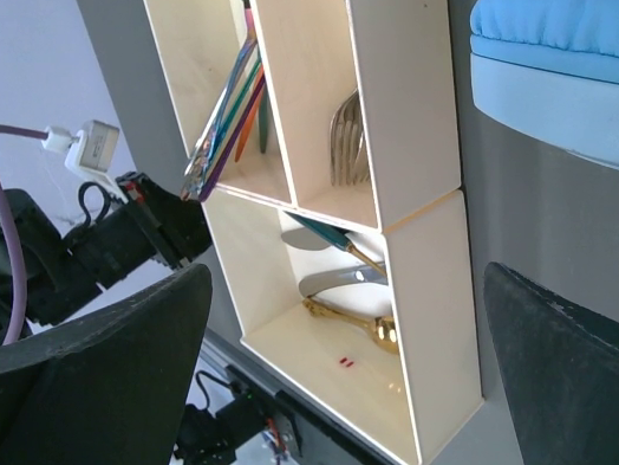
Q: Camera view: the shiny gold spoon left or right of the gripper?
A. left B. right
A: B.
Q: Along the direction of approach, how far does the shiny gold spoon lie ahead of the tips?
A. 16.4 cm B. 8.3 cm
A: B.
